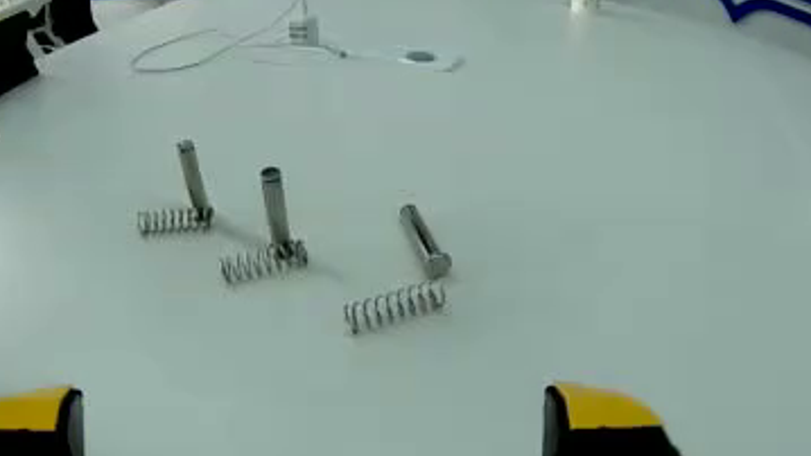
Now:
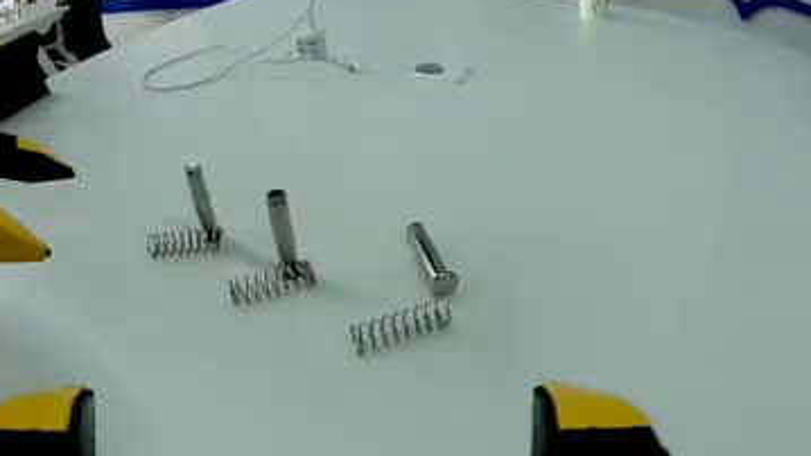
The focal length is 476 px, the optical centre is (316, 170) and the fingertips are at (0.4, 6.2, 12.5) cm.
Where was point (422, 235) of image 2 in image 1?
[415, 217]
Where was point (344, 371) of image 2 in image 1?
[337, 354]
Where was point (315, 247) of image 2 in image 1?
[306, 226]
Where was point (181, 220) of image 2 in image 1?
[172, 198]
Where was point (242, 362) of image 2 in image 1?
[234, 343]
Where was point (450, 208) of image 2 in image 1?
[443, 191]
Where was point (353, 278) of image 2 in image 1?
[346, 258]
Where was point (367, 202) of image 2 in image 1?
[359, 180]
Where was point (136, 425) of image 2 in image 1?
[126, 410]
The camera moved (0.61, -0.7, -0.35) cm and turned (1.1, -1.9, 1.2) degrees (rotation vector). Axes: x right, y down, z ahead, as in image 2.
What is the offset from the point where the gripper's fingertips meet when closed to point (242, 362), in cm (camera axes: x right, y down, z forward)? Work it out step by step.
In image 1: (234, 343)
Lens distortion: small
Without the rotation = (234, 343) rotated by (-1.1, 1.9, -1.2) degrees = (253, 354)
Parallax in x = 253 - 242 = 11 px
Pixels from centre = 253 - 316 = -63 px
Depth = (focal length * move right - pixels from centre * move ahead) / parallax = (476 * 0.61 - (-63) * (-0.35)) / 11 = (290.36 - 22.05) / 11 = 268.31 / 11 = 24.4 cm
Right of the camera: about -4.0 cm
Down from the camera: about 10.6 cm
Offset = (right, down, depth) - fingertips = (-4.0, 10.6, 24.4) - (0.4, 6.2, 12.5) = (-4.4, 4.4, 11.9) cm
If I closed now, would that point be between the fingertips? no
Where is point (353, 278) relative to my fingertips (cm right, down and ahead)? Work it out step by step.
In image 1: (346, 258)
Lens distortion: small
Without the rotation = (346, 258) rotated by (-1.1, 1.9, -1.2) degrees = (364, 267)
Parallax in x = 364 - 353 = 11 px
Pixels from centre = 364 - 316 = 48 px
Depth = (focal length * move right - pixels from centre * move ahead) / parallax = (476 * 0.61 - 48 * (-0.35)) / 11 = (290.36 - (-16.8)) / 11 = 307.16 / 11 = 27.9 cm
Right of the camera: about 2.2 cm
Down from the camera: about 6.5 cm
Offset = (right, down, depth) - fingertips = (2.2, 6.5, 27.9) - (0.4, 6.2, 12.5) = (1.8, 0.3, 15.4) cm
If I closed now, would that point be between the fingertips? no
